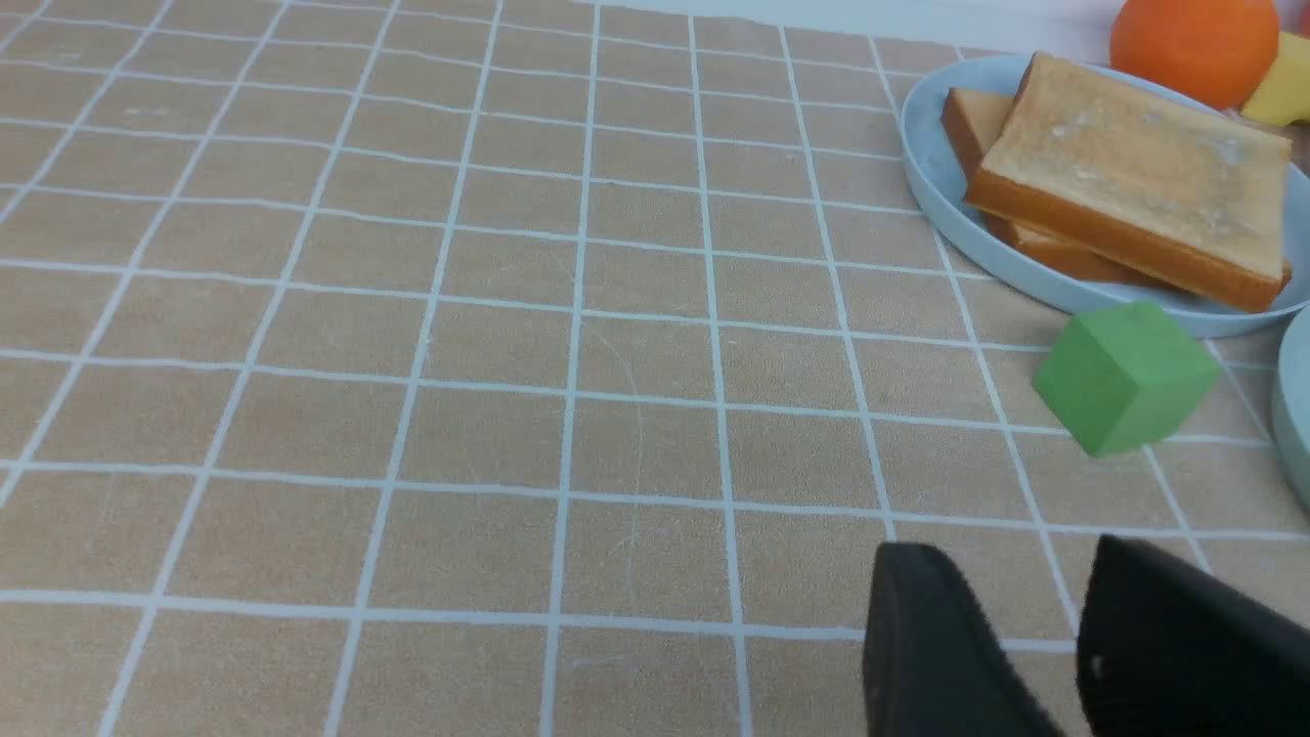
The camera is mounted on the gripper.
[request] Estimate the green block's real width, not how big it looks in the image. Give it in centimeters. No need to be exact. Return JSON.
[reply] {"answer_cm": 5}
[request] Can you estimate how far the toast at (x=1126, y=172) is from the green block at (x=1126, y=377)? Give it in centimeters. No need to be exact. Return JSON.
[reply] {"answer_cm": 12}
